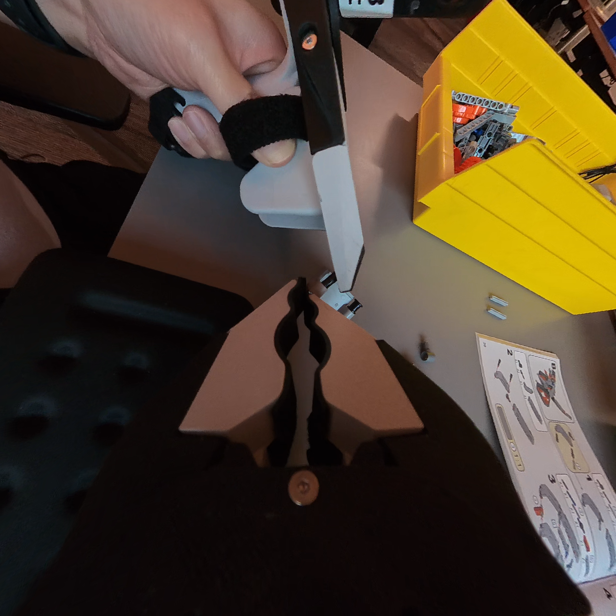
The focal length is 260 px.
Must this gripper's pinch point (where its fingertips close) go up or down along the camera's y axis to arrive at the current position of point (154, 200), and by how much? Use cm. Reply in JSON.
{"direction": "up", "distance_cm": 5.1}

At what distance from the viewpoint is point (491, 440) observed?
206 millimetres

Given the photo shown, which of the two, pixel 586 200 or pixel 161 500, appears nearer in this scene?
pixel 161 500

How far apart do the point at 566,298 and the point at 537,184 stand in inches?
7.69

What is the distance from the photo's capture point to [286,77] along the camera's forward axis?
13.1 cm

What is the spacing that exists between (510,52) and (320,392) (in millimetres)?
404

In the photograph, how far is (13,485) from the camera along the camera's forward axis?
0.09m

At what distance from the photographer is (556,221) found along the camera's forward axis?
205mm

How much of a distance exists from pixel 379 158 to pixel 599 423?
14.38 inches

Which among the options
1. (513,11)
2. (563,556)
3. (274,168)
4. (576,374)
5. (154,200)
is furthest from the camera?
(576,374)

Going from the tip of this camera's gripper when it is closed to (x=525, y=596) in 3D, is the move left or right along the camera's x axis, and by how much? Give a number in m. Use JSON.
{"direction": "right", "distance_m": 0.034}

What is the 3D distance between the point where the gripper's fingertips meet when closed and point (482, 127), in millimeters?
318

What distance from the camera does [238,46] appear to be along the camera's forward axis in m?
0.13

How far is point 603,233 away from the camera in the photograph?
8.05 inches

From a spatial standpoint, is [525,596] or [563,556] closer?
[525,596]

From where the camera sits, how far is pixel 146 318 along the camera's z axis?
11.8 cm

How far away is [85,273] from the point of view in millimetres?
113

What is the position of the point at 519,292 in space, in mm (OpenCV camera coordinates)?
(241, -18, 294)

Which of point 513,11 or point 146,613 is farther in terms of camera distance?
point 513,11

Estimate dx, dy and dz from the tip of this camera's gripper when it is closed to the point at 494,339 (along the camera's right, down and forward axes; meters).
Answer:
(0.180, 0.043, 0.095)

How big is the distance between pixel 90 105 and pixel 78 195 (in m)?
0.09

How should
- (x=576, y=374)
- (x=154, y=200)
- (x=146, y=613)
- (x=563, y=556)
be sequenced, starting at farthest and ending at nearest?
(x=576, y=374), (x=563, y=556), (x=154, y=200), (x=146, y=613)

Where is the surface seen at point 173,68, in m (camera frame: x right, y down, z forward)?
(-0.062, -0.110, 0.118)

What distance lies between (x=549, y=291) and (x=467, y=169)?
209 millimetres

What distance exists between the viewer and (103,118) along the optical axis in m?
0.26

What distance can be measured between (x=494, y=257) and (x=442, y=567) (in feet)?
0.97

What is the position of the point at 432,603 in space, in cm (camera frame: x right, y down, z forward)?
(1.8, 4.3, 3.8)
